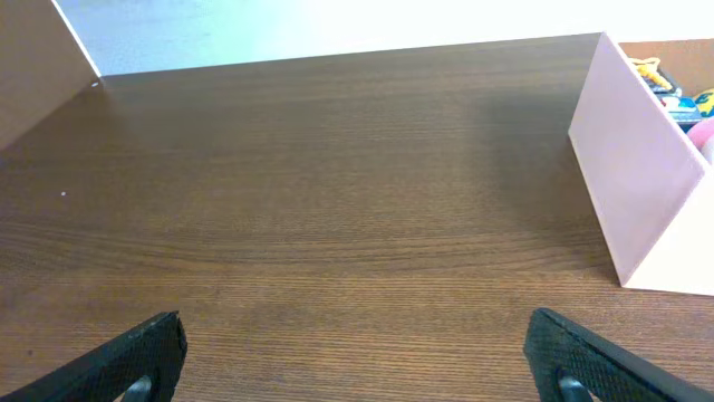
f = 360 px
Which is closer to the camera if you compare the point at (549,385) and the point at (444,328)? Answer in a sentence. When the point at (549,385) and the point at (444,328) are compared by distance to the camera, the closer is the point at (549,385).
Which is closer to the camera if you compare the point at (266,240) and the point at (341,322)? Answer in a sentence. When the point at (266,240) and the point at (341,322) are compared by distance to the camera, the closer is the point at (341,322).
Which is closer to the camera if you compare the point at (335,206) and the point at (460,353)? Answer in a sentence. When the point at (335,206) and the point at (460,353) are compared by distance to the camera, the closer is the point at (460,353).
